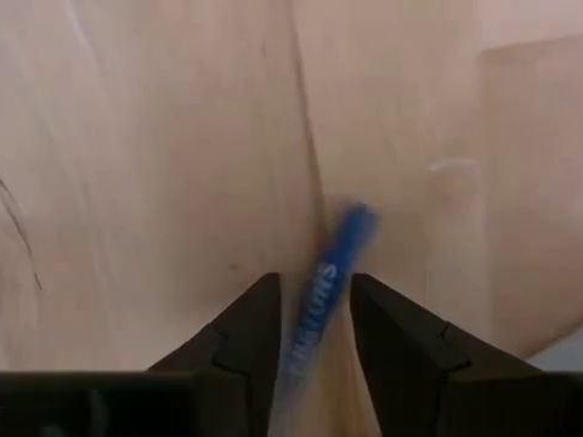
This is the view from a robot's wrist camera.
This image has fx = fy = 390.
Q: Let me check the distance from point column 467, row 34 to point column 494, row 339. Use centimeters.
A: 8.8
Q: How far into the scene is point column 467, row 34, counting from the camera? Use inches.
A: 3.9
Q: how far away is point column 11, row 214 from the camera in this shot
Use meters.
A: 0.096
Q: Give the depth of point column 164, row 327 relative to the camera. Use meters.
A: 0.107
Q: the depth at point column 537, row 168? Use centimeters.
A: 10.9
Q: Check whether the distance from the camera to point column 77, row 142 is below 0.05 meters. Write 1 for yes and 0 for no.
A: 0
